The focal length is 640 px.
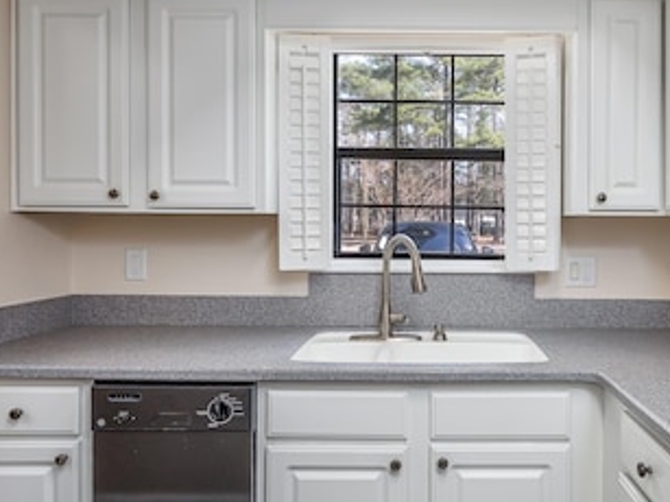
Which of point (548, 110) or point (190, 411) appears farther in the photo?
point (548, 110)

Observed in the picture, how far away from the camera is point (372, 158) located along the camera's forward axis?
95.3 inches

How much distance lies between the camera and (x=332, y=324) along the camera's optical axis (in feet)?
7.74

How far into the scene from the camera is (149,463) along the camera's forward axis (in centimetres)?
182

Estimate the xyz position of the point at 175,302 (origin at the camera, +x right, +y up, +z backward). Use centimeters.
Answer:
(-56, -19, -246)

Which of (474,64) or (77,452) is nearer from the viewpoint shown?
(77,452)

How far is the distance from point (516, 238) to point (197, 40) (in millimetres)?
1237

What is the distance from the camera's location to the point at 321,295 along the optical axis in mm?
2380

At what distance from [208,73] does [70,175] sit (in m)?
0.56

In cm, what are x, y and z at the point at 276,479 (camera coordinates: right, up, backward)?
(-15, -62, -177)

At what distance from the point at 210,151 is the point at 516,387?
1239mm

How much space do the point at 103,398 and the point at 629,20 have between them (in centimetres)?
194

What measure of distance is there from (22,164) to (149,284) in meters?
0.56

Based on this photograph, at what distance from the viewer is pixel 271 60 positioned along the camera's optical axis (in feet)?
7.32

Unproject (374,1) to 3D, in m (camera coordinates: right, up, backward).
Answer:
(0.14, 0.81, -2.13)

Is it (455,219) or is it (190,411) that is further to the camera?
(455,219)

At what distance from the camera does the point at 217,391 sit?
1785mm

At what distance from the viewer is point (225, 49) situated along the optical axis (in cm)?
219

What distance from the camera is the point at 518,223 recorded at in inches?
85.2

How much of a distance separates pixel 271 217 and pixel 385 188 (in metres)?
0.43

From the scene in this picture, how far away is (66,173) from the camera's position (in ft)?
7.47
